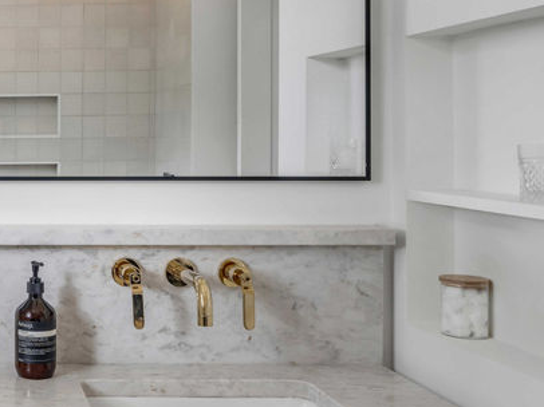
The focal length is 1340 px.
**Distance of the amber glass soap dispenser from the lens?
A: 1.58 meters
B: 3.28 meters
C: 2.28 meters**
C

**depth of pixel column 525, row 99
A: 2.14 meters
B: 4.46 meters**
A

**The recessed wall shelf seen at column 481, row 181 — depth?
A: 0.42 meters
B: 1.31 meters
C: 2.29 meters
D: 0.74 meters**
C

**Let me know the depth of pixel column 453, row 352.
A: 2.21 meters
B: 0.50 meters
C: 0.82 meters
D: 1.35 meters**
A

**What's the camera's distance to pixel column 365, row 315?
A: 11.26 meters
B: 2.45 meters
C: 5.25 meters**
B

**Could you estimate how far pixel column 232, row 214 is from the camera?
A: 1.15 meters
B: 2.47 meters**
B

